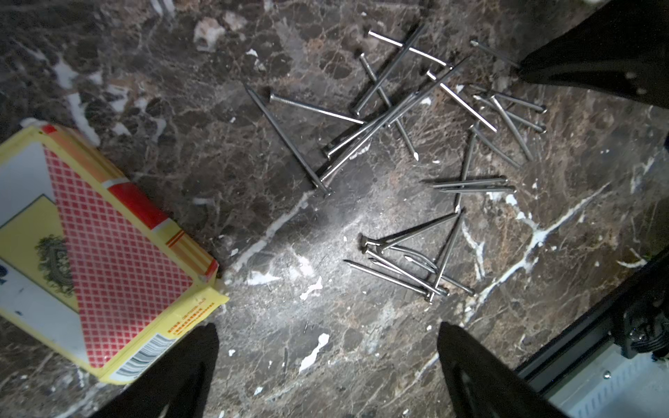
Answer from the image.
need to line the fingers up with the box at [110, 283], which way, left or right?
Left
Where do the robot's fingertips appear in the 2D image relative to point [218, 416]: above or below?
Above
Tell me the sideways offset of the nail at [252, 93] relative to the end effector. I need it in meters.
0.042 m left
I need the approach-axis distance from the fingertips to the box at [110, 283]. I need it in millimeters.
19 mm
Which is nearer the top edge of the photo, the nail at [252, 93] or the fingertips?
The nail at [252, 93]
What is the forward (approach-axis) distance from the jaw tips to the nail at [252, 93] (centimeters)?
7.8 cm
